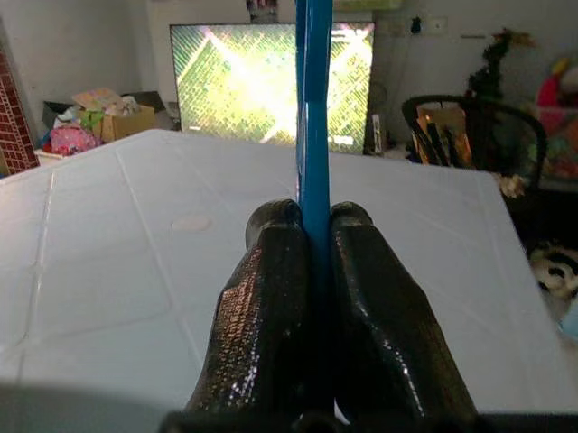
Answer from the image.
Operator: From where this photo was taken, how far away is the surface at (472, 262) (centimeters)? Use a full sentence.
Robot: The surface at (472, 262) lies at roughly 37 centimeters from the camera.
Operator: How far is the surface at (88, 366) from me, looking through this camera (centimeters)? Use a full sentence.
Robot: From the lens, the surface at (88, 366) is about 24 centimeters away.
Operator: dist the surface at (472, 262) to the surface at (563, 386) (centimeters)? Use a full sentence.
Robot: The surface at (472, 262) and the surface at (563, 386) are 15 centimeters apart.
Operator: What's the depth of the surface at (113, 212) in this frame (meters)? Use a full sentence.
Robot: From where the picture was taken, the surface at (113, 212) is about 0.46 meters away.
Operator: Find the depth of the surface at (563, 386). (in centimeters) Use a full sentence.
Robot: The surface at (563, 386) appears at a camera distance of 23 centimeters.
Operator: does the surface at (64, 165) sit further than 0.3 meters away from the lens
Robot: Yes
